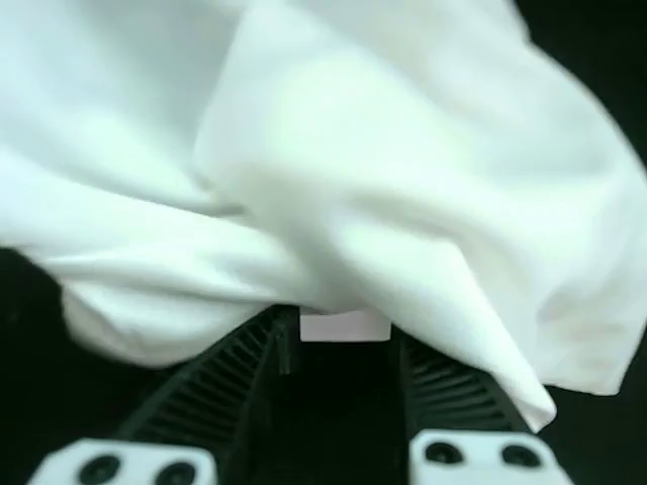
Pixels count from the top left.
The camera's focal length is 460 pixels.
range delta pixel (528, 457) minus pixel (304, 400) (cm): -8
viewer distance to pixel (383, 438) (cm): 16
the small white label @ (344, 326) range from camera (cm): 12
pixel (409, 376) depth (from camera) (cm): 10
